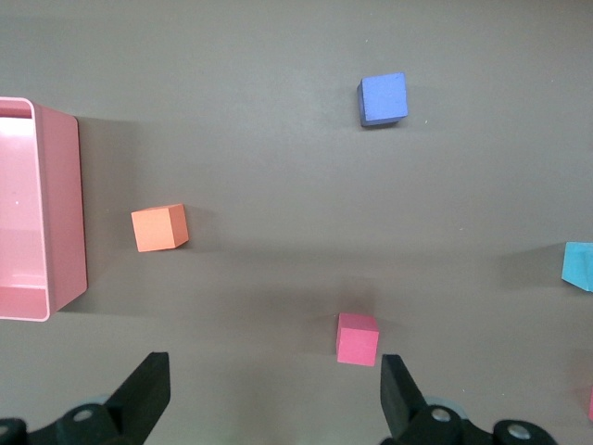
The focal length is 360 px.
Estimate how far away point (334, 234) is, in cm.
59.0
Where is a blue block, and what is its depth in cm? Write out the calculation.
Location: (382, 93)
Opposite edges: (380, 75), (385, 123)
Size in pixels = sqrt((385 - 380)^2 + (123 - 75)^2) = 48 px
True size: about 6.4 cm
Depth = focal length * true size / size in pixels = 360 * 6.4 / 48 = 48.0 cm
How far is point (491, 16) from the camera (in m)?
0.52
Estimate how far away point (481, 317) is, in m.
0.60
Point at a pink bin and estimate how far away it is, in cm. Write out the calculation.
Location: (42, 224)
Opposite edges: (43, 107), (43, 320)
Size in pixels = 320 - 107 = 213 px
True size: about 31.4 cm
Depth = focal length * true size / size in pixels = 360 * 31.4 / 213 = 53.1 cm
